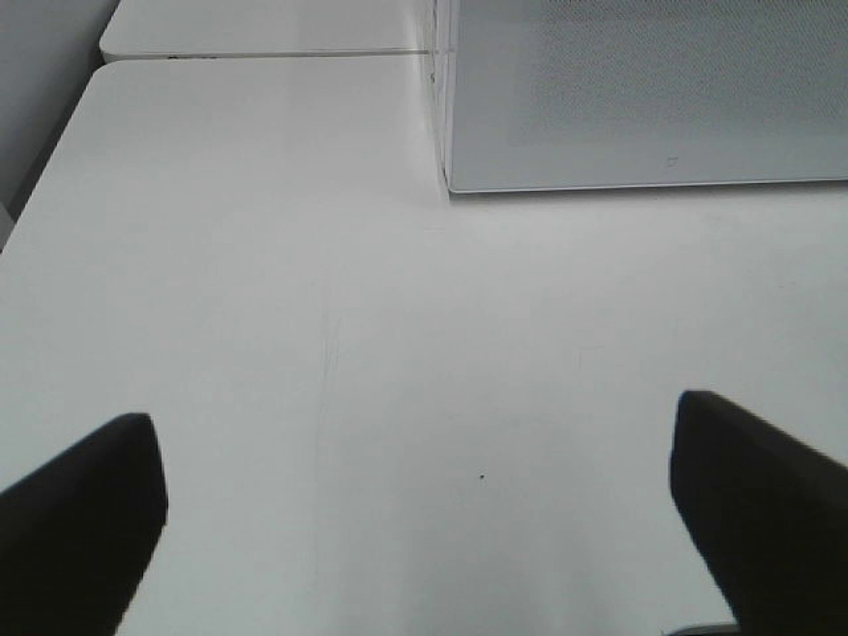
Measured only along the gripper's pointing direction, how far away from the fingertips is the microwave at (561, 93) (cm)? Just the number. 38
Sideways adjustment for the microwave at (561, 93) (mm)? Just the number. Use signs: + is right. 105
